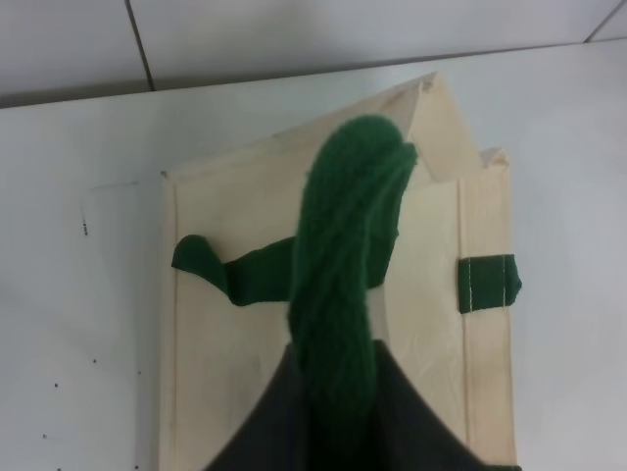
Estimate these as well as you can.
> Hey, which is nearer the camera, pixel 386,77 or pixel 372,411?
Pixel 372,411.
> From the camera's point of view, is pixel 33,444 more than 66 centimetres away? Return a boolean.
False
> I need to know which is nearer the camera, pixel 99,370 or pixel 582,35.
Pixel 99,370.
> camera to pixel 136,207 distance pls
No need to be exact. Say it as you would aloud.
Forty-eight centimetres.
> In this picture, how far from the camera is pixel 490,120? No need to be exact. Say it as you would aloud.
Fifty-three centimetres.
